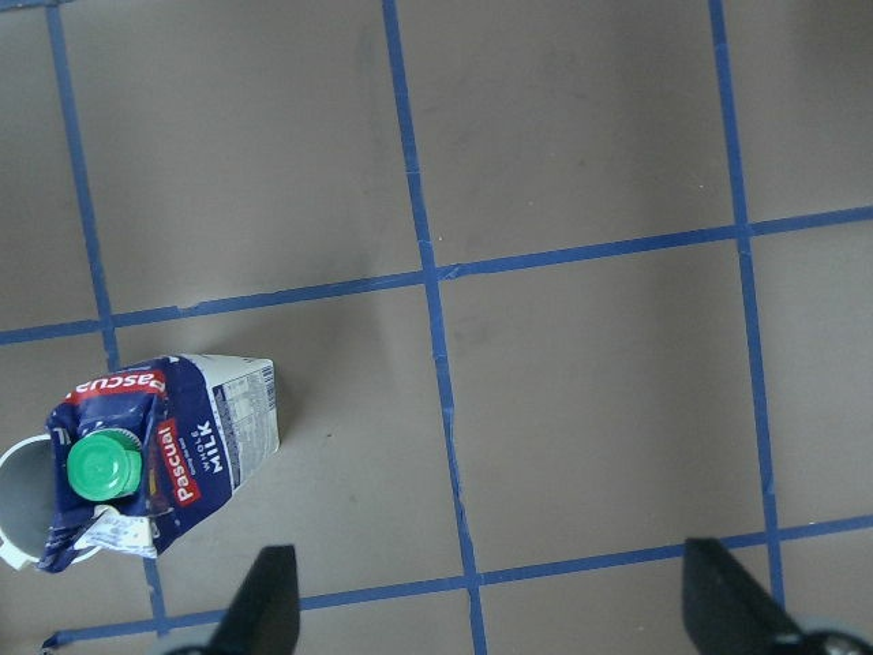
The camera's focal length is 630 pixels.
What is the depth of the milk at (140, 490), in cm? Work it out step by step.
Actual size ~ 9.3 cm
Opposite edges: (124, 370), (150, 558)
Apparent size = sqrt((150 - 124)**2 + (558 - 370)**2) = 190 px
Depth = focal length * actual size / apparent size = 630 * 9.3 / 190 = 30.8 cm
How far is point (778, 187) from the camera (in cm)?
47.5
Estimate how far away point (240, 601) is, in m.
0.120
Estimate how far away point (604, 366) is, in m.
0.484
